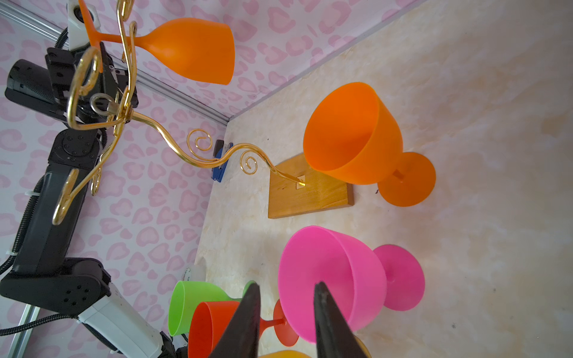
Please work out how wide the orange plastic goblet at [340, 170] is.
about 7.1 cm

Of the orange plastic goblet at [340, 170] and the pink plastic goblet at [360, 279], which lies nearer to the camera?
the pink plastic goblet

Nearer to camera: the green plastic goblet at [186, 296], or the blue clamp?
the green plastic goblet

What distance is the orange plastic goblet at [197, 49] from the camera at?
about 28.3 cm

